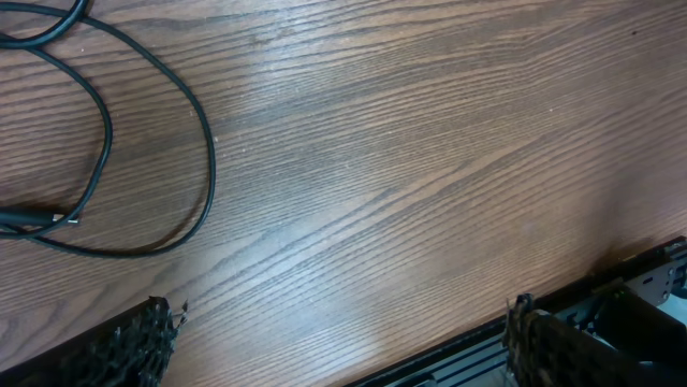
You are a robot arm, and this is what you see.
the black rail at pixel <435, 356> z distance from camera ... 0.381 m
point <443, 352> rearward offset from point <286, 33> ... 0.156 m
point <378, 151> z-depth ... 0.278 m
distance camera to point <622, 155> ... 0.363 m
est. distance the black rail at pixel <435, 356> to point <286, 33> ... 0.350 m
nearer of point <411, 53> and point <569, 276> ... point <411, 53>
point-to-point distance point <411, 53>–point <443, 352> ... 0.311 m
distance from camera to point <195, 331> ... 0.291 m
